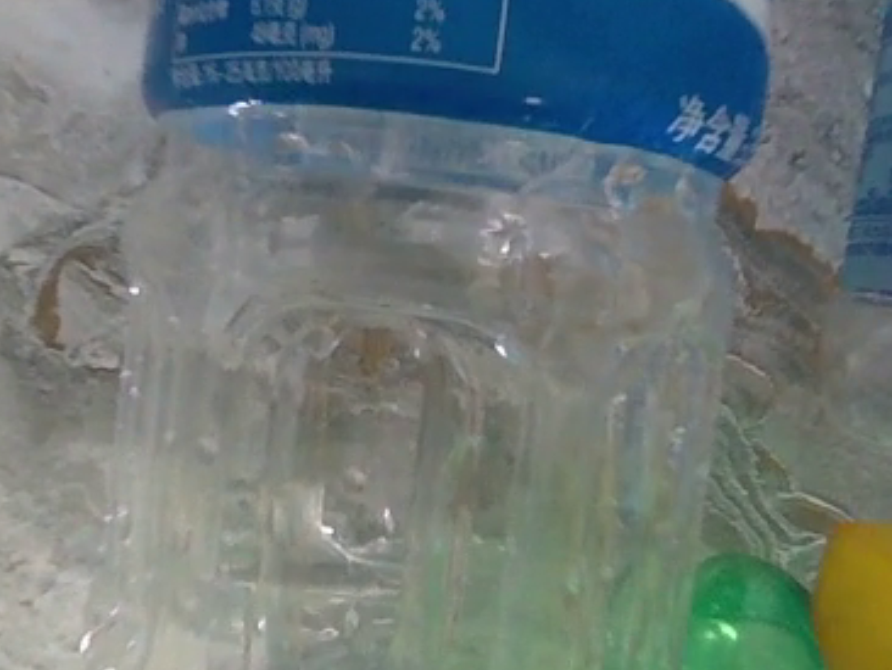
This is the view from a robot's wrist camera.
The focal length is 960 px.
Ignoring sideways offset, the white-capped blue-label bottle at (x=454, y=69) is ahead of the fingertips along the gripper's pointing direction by 0.6 cm.
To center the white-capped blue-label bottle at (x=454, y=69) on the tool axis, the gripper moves 0.9 cm right and 5.0 cm up.
